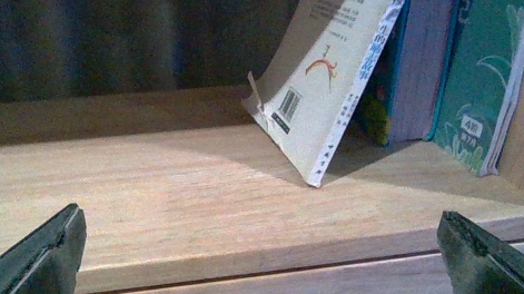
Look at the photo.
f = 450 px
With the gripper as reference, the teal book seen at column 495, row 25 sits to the right.
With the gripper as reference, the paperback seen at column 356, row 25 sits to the right.
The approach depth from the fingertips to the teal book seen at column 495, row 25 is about 19.0 cm.
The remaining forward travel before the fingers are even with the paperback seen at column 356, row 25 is 19.9 cm.
